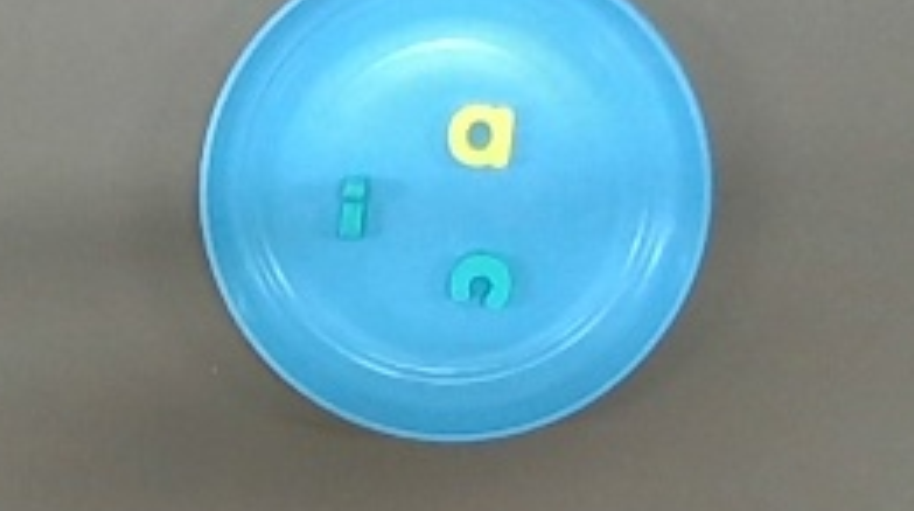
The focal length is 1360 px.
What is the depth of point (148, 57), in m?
0.544
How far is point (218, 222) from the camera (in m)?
0.533
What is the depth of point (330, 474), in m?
0.574
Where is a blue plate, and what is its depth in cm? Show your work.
Position in the image: (460, 159)
Endpoints: (201, 190), (712, 190)
Size in pixels = 712 − 201 = 511 px
Actual size ≈ 19.9 cm
Depth = focal length × actual size / size in pixels = 1360 × 19.9 / 511 = 53.0 cm
